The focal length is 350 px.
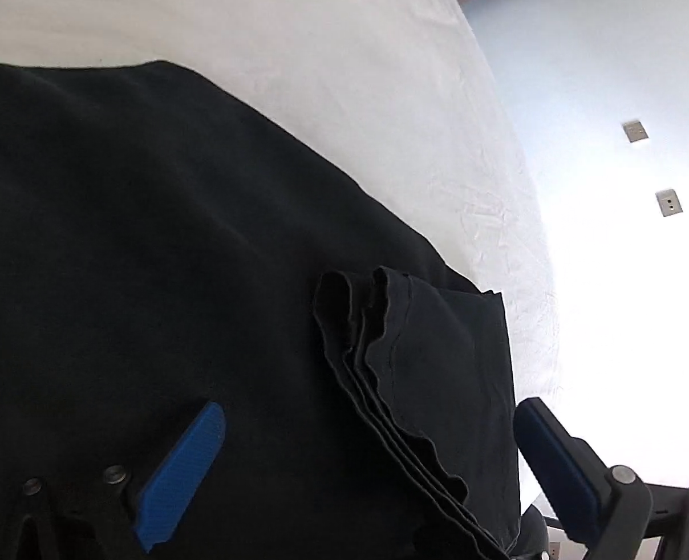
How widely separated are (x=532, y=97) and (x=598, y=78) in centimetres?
31.7

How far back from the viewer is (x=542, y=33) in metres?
1.09

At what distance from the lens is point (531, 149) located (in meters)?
1.18

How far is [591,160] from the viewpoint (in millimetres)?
1024

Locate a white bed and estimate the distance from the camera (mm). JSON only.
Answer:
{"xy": [265, 17], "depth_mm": 195}

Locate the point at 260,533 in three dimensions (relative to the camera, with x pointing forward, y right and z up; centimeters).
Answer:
(10.8, -3.4, -9.7)

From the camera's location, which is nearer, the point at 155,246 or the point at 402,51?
the point at 155,246

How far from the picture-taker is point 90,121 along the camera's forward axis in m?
0.10

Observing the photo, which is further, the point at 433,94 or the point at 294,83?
the point at 433,94

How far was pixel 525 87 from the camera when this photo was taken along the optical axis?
1.17 meters

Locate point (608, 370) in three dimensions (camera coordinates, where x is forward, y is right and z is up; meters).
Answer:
(1.006, 0.976, -0.332)

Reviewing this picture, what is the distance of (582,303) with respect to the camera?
107.5cm

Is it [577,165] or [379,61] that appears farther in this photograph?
[577,165]

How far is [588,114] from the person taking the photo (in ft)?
3.33

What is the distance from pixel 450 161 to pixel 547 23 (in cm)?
149.7

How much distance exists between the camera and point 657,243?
876 mm

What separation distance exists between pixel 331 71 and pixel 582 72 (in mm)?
1423

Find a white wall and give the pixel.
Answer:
(652,130)

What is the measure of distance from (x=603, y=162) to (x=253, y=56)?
1.33 m
